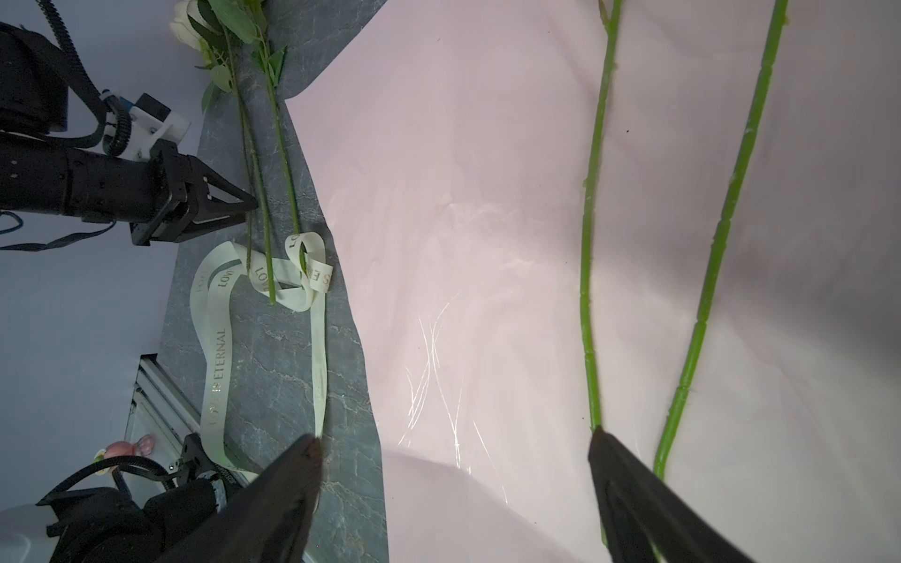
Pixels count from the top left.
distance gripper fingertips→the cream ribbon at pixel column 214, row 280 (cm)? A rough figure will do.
44
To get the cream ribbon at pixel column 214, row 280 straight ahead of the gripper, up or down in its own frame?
down
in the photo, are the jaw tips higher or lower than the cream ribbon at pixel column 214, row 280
Lower
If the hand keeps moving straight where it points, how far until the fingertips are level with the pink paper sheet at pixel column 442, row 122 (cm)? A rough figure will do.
23
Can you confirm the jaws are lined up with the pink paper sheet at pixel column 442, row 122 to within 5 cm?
No
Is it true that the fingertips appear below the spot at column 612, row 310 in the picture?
Yes
